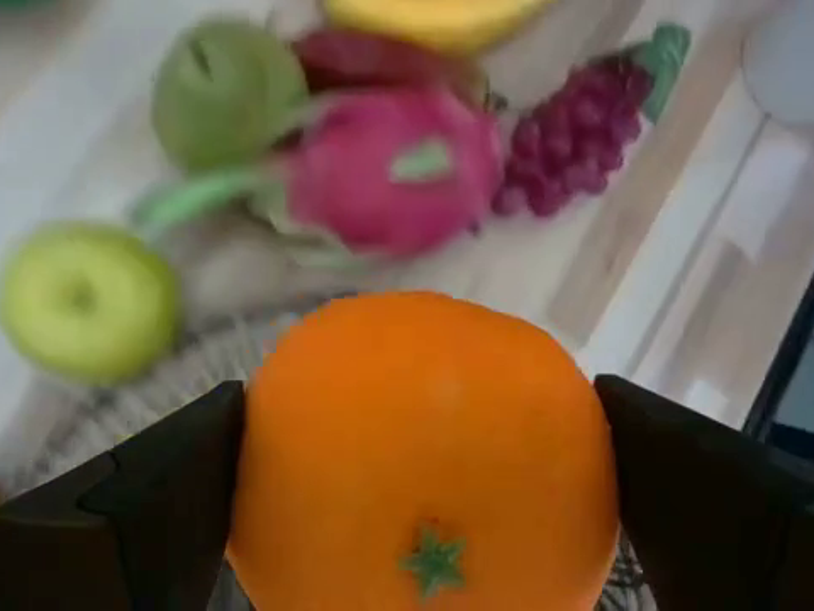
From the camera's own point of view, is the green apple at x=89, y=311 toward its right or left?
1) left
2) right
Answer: 1) left
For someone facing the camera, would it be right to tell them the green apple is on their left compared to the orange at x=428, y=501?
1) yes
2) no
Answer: 2) no
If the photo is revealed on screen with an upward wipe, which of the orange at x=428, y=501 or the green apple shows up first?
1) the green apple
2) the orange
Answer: 2) the orange
